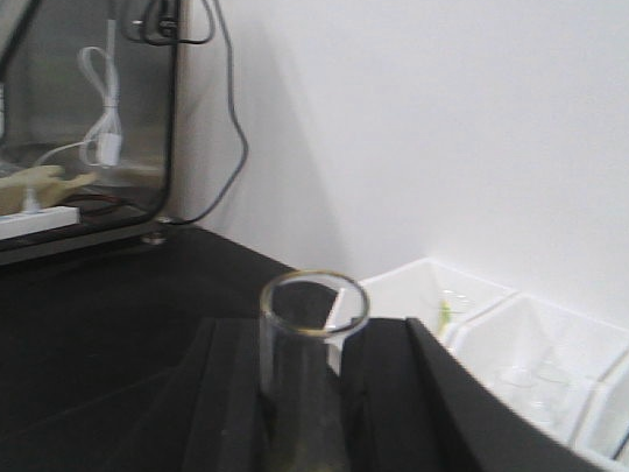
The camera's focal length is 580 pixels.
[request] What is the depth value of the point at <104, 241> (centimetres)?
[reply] Roughly 109.2 cm from the viewpoint.
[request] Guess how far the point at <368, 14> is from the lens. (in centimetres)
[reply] It's about 93.8 cm away.
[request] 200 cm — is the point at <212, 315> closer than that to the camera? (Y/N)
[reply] Y
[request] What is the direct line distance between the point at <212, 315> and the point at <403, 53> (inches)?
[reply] Straight line: 20.3 in.
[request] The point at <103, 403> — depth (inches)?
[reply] The point at <103, 403> sits about 26.6 in away.
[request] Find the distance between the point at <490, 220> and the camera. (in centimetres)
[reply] Estimated at 85.5 cm.
